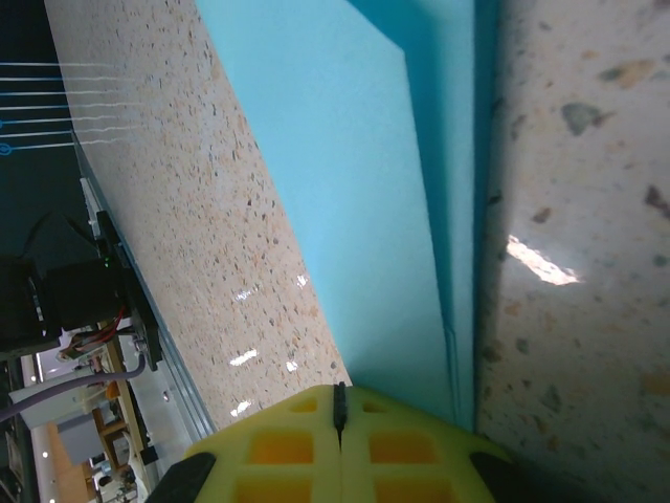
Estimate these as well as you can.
| farther target (the paper plane near x=345, y=189, pixel x=243, y=116) | Pixel x=243, y=116. |
| pixel x=275, y=354 distance from viewpoint | 136 millimeters. |
| pixel x=283, y=383 depth | 136 millimeters. |
| pixel x=243, y=367 depth from viewpoint | 169 millimeters. |
| estimated depth of pixel x=315, y=298 | 103 millimeters. |
| closest between pixel x=17, y=110 and pixel x=62, y=288 | Pixel x=62, y=288. |
| 3D distance between the paper plane near x=345, y=189 and pixel x=17, y=110 | 663 millimeters. |
| dist pixel x=283, y=383 to pixel x=243, y=116 | 84 millimeters. |
